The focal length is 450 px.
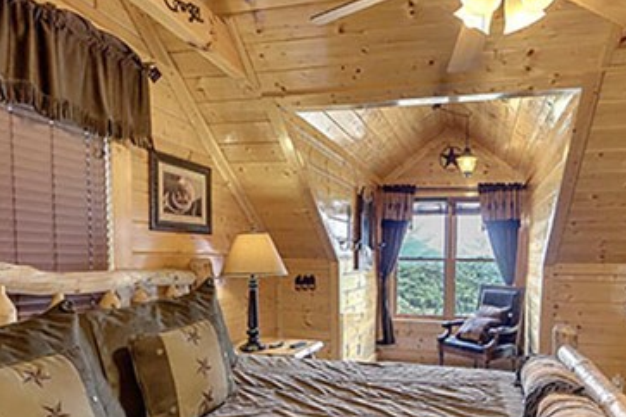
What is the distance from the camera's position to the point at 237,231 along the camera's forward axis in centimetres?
353

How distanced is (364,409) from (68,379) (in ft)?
3.26

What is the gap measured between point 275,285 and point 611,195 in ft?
9.08

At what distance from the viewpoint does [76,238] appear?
2190 millimetres

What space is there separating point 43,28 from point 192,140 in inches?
44.6

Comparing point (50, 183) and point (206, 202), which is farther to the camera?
point (206, 202)

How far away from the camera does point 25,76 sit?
1.89 metres

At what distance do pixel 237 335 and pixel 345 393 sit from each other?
171cm

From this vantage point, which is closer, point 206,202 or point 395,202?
point 206,202

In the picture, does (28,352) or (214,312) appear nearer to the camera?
(28,352)

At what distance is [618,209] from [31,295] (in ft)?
10.9

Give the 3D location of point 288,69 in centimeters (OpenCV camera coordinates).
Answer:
(-10, -73, 254)

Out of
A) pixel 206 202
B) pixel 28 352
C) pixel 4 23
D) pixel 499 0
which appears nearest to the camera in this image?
pixel 499 0

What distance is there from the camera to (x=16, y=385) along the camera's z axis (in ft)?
4.20

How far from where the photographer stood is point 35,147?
2.03 metres

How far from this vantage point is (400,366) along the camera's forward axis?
225 cm

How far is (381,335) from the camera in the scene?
17.2ft

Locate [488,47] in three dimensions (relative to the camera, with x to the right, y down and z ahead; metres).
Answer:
(0.86, -0.77, 2.14)

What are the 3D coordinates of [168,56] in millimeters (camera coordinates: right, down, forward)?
(-748, -806, 2696)

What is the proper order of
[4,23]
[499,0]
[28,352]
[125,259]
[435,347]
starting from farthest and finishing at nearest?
1. [435,347]
2. [125,259]
3. [4,23]
4. [28,352]
5. [499,0]

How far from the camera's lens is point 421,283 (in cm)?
538

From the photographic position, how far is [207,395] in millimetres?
1702

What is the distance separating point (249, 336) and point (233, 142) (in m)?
1.30
